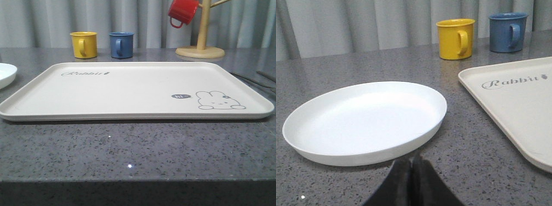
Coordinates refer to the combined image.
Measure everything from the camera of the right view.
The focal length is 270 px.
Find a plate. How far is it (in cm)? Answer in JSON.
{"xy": [365, 122], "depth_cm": 33.6}
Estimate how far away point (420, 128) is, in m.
0.30
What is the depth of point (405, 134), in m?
0.30
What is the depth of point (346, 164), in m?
0.25
